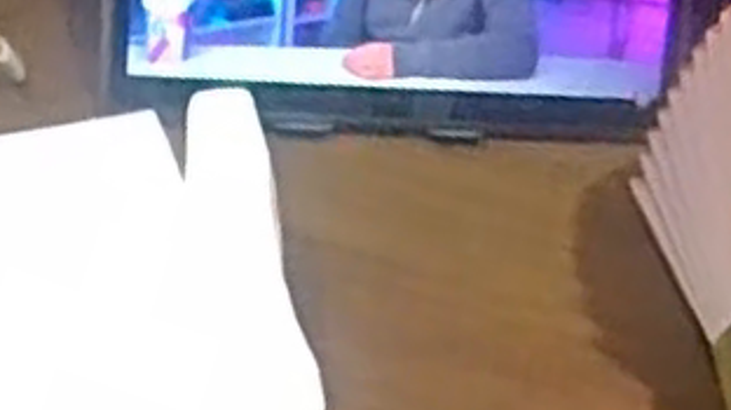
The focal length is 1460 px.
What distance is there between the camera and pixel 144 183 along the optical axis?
537mm

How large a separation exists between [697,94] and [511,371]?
12.4cm

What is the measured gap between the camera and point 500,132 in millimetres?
648

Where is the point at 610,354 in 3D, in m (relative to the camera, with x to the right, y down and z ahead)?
(0.093, 0.058, 0.567)

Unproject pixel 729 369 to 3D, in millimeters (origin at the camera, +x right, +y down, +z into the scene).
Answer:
(125, 57, 515)

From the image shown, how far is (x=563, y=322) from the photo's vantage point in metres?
0.579

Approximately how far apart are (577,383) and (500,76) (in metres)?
0.154

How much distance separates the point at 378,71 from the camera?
0.631 metres

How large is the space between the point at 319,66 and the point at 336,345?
5.41 inches

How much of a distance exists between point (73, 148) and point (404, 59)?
0.526 feet

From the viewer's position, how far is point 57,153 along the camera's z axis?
543mm

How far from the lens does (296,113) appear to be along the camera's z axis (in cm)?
62.6

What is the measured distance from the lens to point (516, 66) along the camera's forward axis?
2.115 feet

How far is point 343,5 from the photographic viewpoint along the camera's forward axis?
0.624m

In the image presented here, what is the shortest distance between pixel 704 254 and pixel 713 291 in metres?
0.015

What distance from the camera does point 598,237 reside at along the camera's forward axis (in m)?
0.616

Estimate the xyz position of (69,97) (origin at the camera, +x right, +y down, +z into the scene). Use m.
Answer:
(-0.127, -0.047, 0.620)
